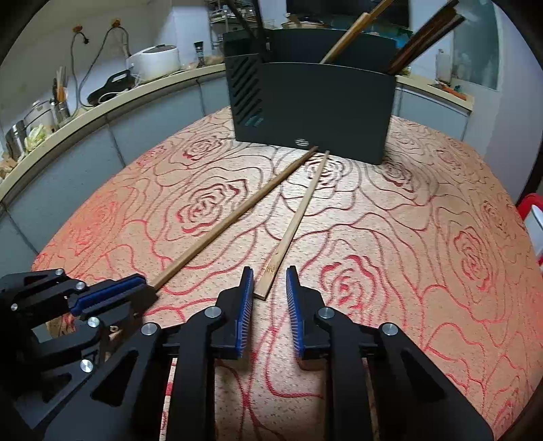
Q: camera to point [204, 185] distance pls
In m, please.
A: about 0.210 metres
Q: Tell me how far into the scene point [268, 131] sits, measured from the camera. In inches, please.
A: about 10.2 inches
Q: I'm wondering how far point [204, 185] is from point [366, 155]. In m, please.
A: about 0.191 metres
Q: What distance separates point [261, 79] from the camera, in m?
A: about 0.207 metres
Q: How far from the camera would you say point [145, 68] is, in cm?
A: about 69.1 centimetres
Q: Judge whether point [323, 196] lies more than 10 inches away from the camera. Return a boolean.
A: false
